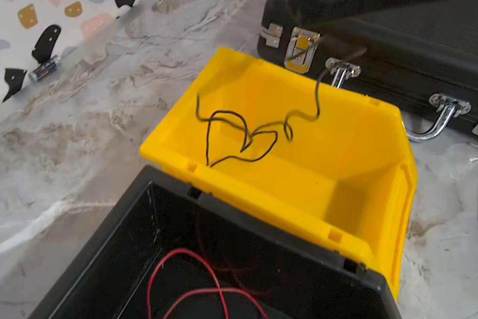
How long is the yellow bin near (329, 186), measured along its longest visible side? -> around 18.3 cm
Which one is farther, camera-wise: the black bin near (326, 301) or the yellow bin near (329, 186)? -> Looks like the yellow bin.
